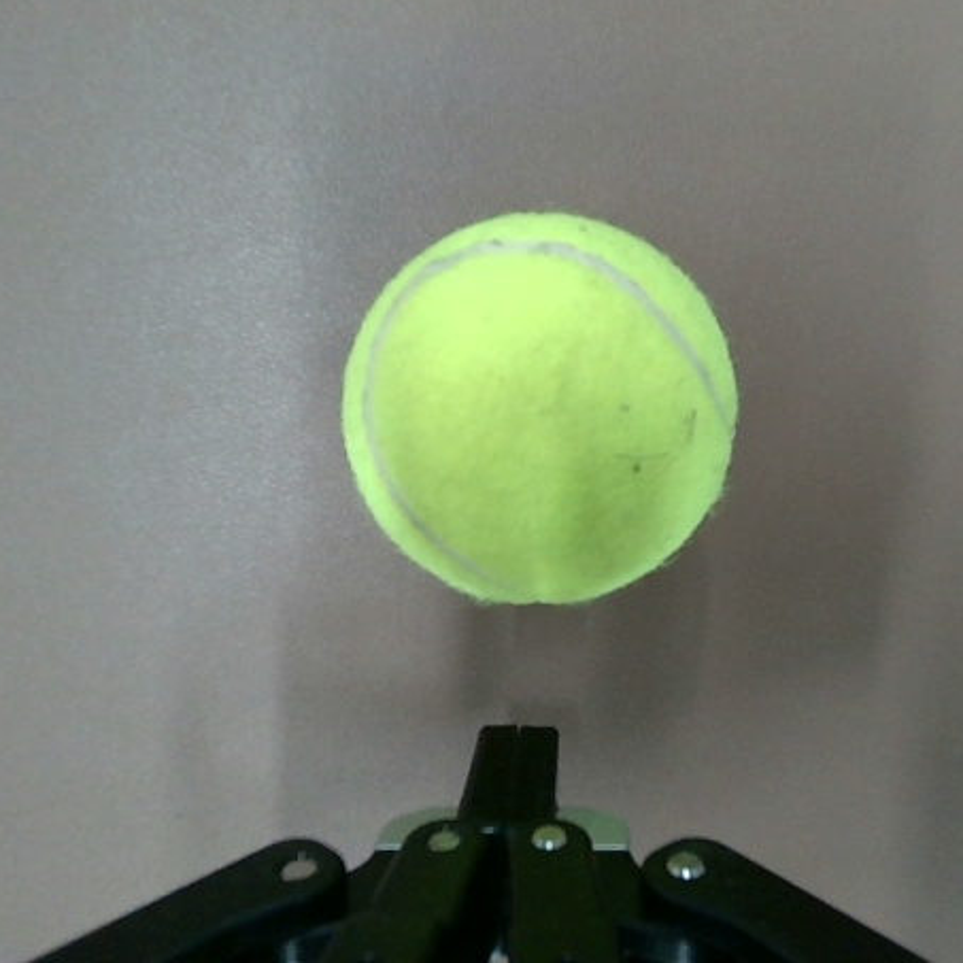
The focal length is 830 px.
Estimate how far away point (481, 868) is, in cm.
11.4
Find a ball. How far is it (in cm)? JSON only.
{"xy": [543, 407], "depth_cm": 12.1}
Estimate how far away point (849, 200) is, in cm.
17.5
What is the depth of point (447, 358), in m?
0.121
